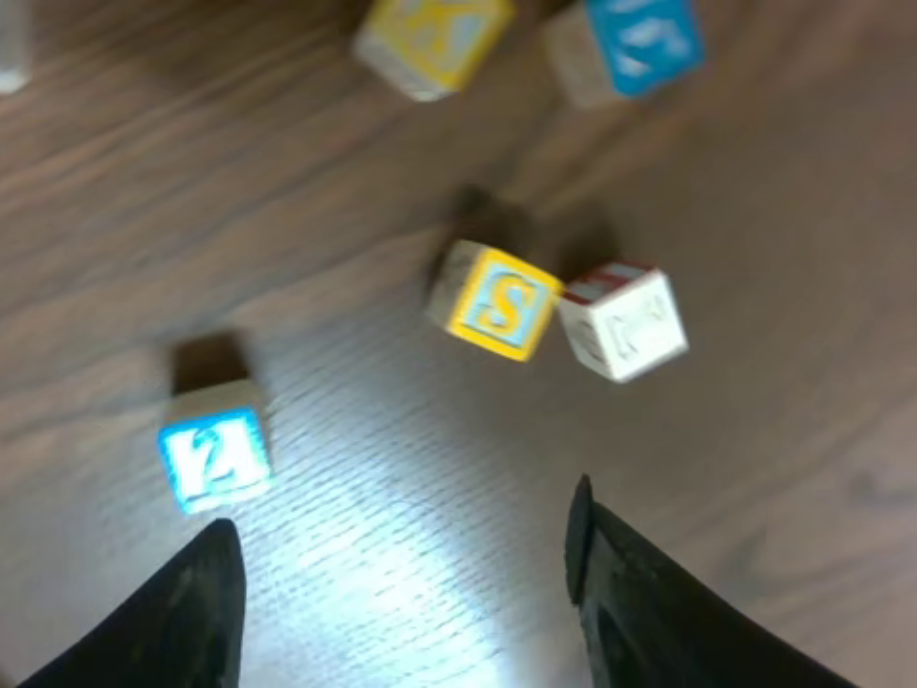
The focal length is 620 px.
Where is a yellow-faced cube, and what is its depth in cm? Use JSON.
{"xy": [495, 297], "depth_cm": 19.7}
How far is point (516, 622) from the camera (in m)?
0.267
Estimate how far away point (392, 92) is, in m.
0.206
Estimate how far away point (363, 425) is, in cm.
23.1
